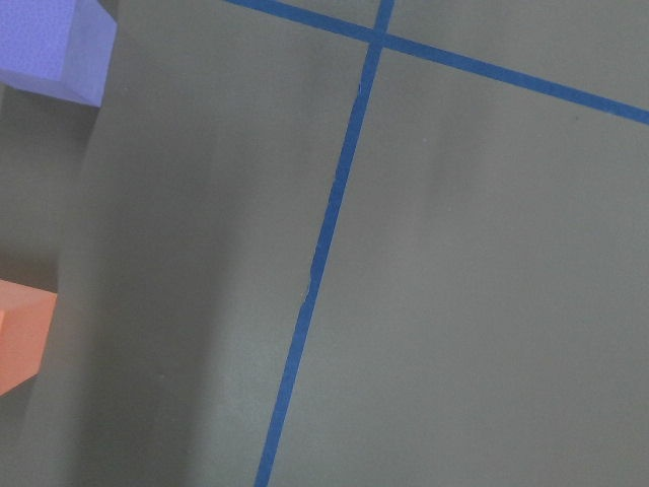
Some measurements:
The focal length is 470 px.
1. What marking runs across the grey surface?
Crossing blue lines
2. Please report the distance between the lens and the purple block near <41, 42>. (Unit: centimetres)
27.5 cm, roughly.
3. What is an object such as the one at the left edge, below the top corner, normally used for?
A block of this kind is normally used for stacking, building or practising grasping.
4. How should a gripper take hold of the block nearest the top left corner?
Gently, by two opposite sides
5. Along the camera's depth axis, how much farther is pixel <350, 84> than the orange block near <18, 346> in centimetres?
Pixel <350, 84> is farther by 4.7 cm.
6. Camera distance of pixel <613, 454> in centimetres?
About 38.2 cm.
